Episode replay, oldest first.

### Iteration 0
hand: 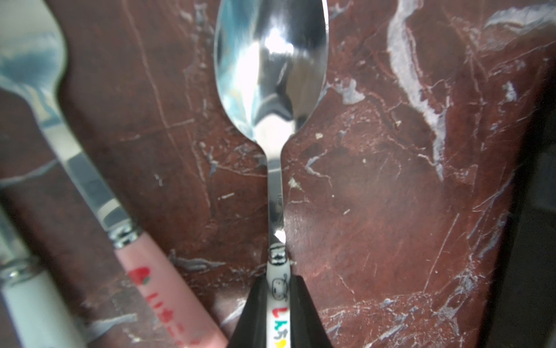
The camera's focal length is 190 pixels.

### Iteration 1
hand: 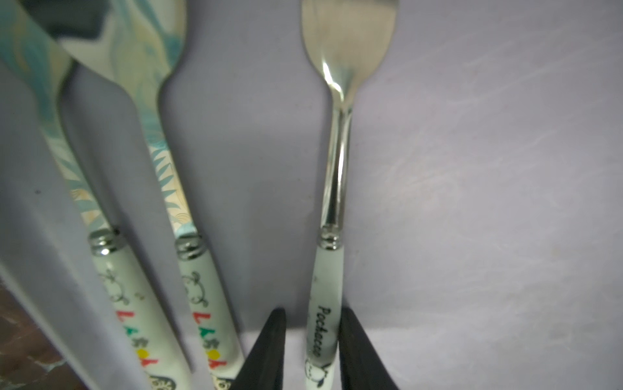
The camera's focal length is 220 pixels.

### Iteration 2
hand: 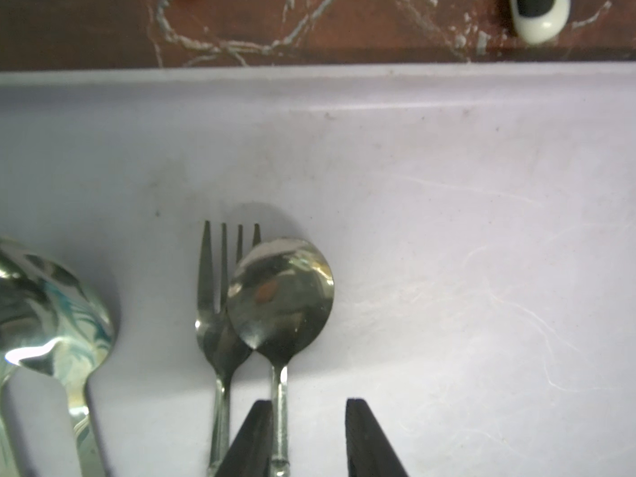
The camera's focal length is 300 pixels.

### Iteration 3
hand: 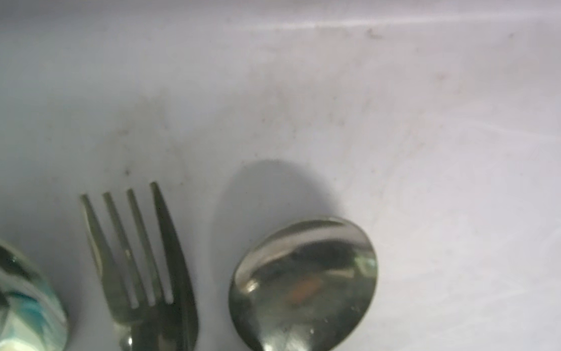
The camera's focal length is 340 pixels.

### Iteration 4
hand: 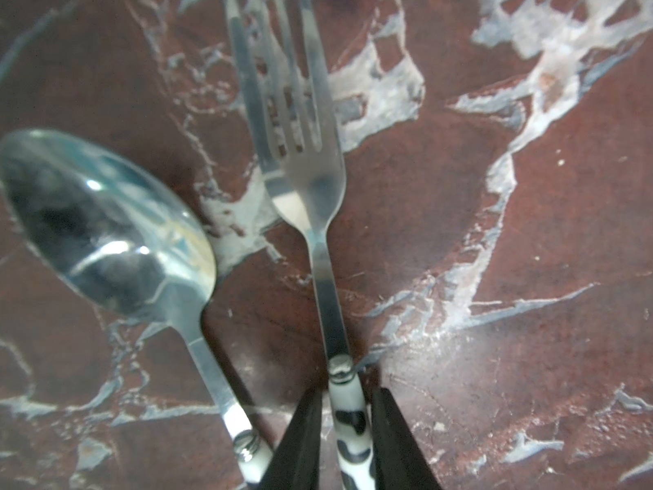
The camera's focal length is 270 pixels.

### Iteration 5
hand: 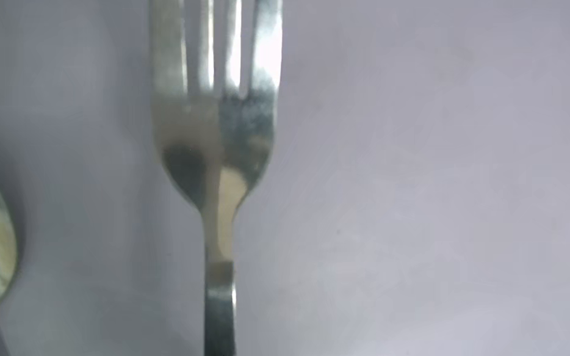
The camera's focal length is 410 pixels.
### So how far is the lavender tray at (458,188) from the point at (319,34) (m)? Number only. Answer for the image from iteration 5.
0.054

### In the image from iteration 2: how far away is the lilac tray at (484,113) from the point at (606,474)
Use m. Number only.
0.186

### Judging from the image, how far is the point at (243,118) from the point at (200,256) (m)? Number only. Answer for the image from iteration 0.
0.057

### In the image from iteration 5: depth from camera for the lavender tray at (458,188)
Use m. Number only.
0.119

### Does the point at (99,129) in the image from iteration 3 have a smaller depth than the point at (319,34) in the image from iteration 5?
yes

